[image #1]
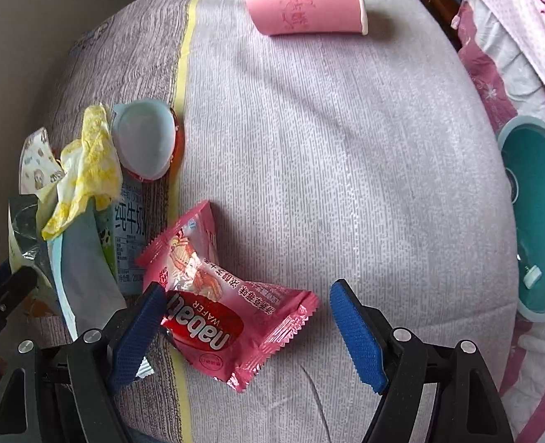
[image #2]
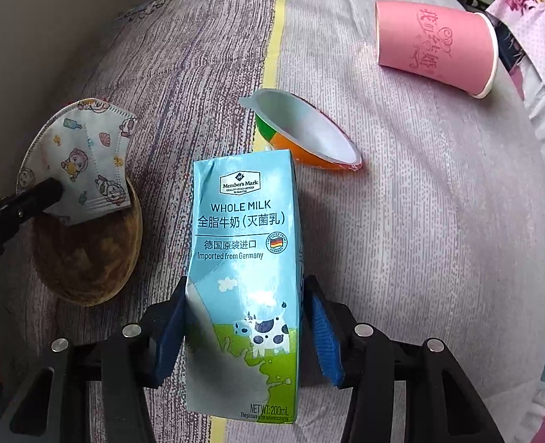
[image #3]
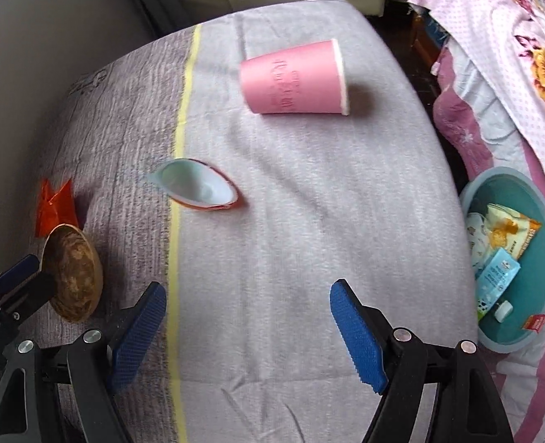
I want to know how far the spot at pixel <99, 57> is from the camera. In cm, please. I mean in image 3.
53.0 centimetres.
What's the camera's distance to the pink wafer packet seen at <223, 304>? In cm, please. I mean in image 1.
I'd estimate 11.5 centimetres.
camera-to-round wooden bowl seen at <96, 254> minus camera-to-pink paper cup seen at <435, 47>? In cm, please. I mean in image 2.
Roughly 4.7 centimetres farther from the camera.
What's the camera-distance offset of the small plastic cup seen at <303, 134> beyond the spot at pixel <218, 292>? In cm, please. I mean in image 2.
The gap is 5.9 centimetres.
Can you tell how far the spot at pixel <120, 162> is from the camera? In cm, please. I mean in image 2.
It's roughly 13.9 centimetres from the lens.
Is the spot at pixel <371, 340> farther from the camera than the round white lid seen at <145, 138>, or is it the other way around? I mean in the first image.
The round white lid seen at <145, 138> is farther.
